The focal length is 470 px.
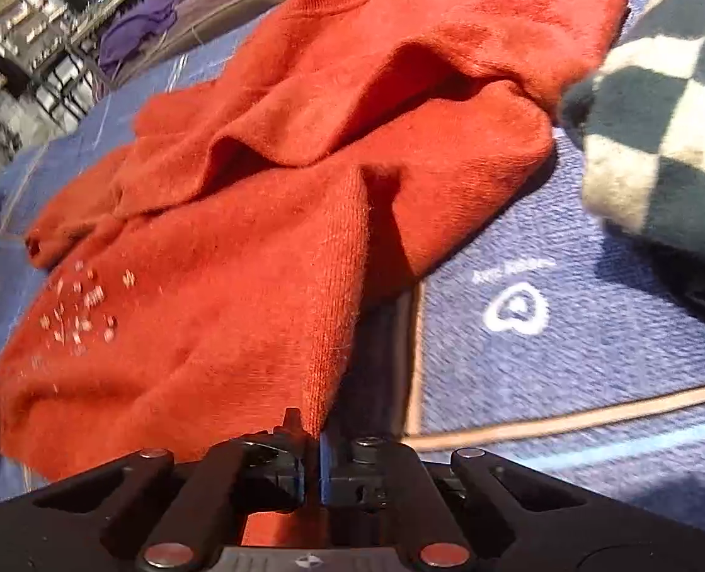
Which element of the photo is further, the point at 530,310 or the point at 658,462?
the point at 530,310

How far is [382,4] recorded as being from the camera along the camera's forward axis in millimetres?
334

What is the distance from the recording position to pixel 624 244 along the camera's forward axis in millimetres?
168

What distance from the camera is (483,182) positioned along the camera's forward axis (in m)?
0.198

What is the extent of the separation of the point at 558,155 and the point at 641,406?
12.4cm

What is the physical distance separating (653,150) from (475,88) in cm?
13.3

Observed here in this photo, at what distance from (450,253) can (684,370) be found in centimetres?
11.1

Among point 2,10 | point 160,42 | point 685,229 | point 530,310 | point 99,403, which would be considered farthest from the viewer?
point 2,10

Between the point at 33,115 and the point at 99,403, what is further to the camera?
the point at 33,115

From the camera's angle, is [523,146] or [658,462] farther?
[523,146]

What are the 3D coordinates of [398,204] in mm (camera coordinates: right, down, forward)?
(21, -36, 207)

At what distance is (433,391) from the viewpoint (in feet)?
0.574

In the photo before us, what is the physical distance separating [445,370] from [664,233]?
0.315ft

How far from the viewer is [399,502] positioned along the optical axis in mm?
71

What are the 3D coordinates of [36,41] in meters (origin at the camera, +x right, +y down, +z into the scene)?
(-2.815, -2.307, 3.137)

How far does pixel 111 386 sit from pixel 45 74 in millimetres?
4174

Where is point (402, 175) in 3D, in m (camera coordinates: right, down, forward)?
(0.023, -0.051, 0.213)

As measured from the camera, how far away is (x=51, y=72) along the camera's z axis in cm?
310.6

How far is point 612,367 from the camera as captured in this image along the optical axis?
147mm

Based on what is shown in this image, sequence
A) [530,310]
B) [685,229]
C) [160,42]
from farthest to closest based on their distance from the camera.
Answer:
[160,42] → [530,310] → [685,229]

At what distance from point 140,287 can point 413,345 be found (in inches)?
6.88

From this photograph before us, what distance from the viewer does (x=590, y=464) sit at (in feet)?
0.438

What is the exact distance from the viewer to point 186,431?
7.01 inches
